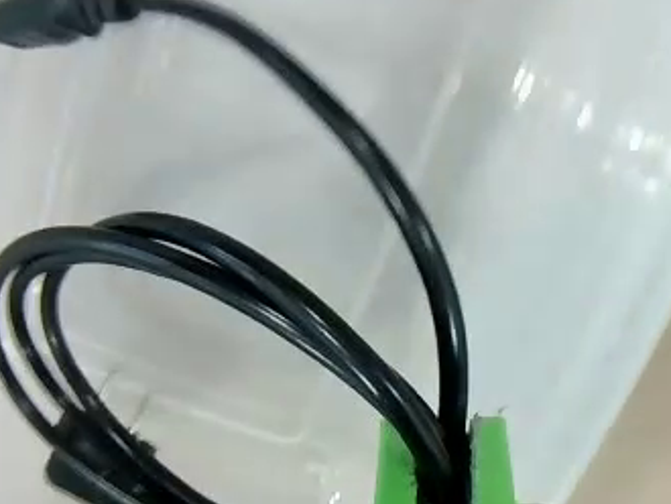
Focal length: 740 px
farther one between pixel (665, 328) and pixel (373, 169) - pixel (665, 328)
pixel (411, 124) depth estimate - 231 millimetres
distance from camera to pixel (155, 324) - 262 millimetres
straight-line distance pixel (373, 169) to pixel (665, 328) - 132 millimetres
real distance pixel (45, 194) to pixel (68, 15) - 71 millimetres
pixel (381, 5) depth estimate - 223 millimetres
